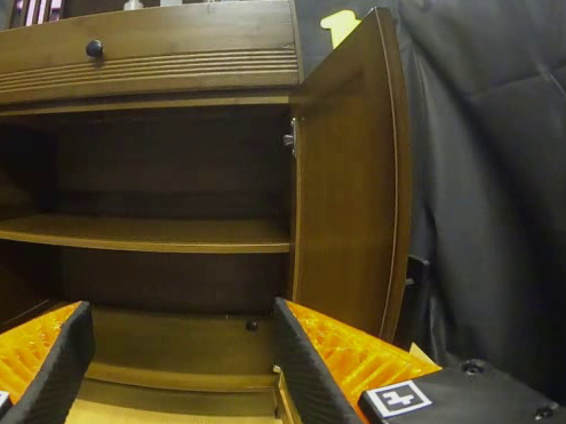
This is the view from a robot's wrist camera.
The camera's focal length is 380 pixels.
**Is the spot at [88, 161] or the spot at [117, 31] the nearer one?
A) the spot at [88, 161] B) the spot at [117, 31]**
B)

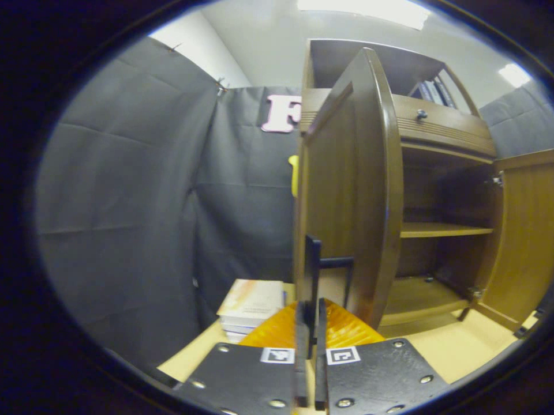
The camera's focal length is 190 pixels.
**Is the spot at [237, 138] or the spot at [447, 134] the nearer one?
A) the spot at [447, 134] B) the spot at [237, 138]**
A)

